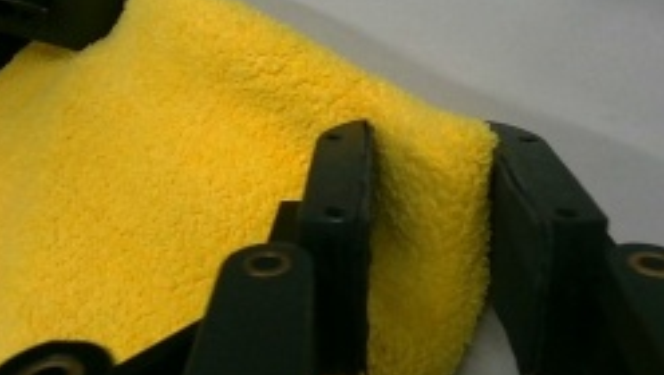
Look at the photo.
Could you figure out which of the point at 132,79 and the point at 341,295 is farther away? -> It would be the point at 132,79.
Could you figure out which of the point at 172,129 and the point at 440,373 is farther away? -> It would be the point at 172,129.
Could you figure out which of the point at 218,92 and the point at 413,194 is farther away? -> It would be the point at 218,92.
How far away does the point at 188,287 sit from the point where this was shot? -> Close to 0.101 m.
